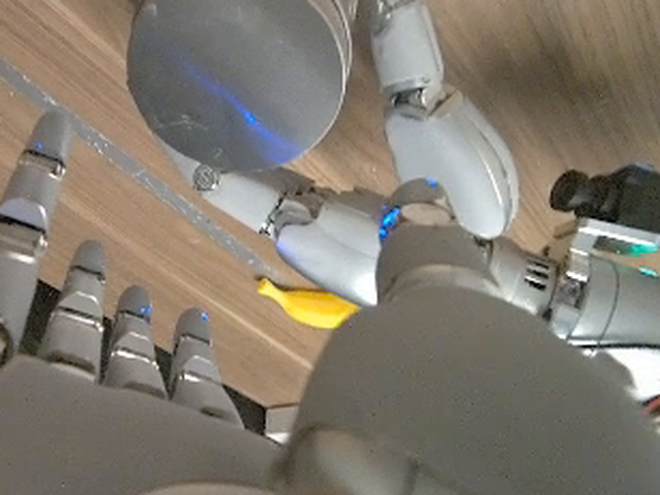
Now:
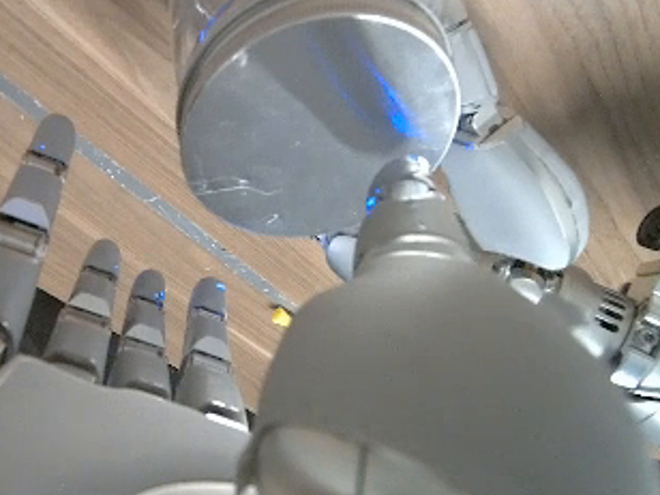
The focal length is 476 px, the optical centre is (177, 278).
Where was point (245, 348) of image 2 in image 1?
[234, 325]
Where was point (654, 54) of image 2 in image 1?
[591, 4]
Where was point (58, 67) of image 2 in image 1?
[46, 40]
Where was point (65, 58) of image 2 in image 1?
[52, 31]
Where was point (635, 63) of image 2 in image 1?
[575, 13]
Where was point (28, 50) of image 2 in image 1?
[16, 24]
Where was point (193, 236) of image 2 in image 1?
[180, 208]
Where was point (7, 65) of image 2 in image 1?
out of view
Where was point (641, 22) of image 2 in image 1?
out of view
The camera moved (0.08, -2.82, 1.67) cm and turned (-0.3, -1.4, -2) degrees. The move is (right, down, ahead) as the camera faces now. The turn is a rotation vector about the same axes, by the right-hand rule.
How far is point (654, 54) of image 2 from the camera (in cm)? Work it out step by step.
In image 1: (591, 4)
Lens distortion: small, but non-square pixels can throw off triangulation
Depth by eye ≈ 22.2 cm
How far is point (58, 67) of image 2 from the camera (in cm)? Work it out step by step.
In image 1: (46, 40)
Lens distortion: small, but non-square pixels can throw off triangulation
Depth by eye ≈ 31.3 cm
